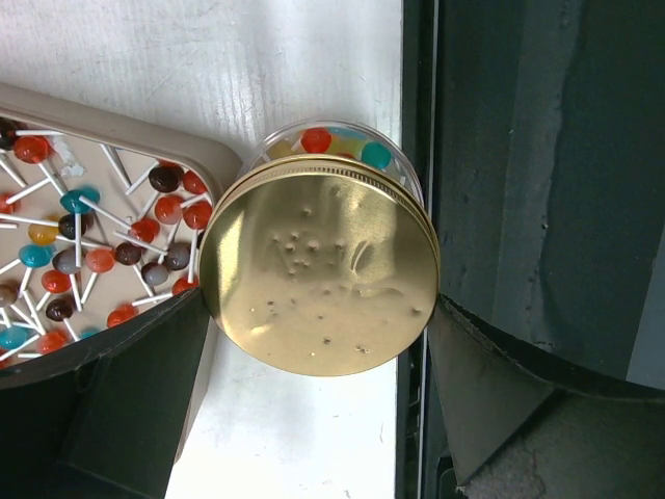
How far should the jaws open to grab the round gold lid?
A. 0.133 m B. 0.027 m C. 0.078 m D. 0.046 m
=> C. 0.078 m
